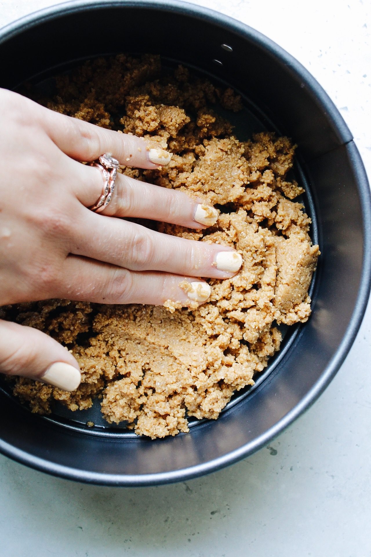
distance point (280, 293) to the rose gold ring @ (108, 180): 9.0cm
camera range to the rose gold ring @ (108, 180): 25.6cm
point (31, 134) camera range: 23.9cm
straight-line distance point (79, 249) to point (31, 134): 4.7cm
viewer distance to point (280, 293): 28.6cm
